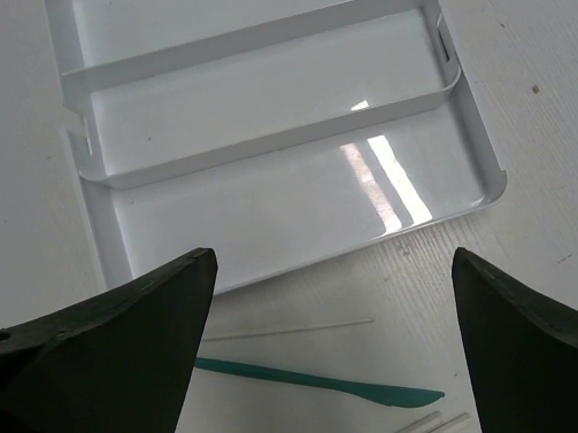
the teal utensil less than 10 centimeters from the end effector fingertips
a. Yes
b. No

b.

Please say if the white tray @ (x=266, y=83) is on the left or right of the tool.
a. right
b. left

b.

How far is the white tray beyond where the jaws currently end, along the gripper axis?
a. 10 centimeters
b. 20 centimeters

b.

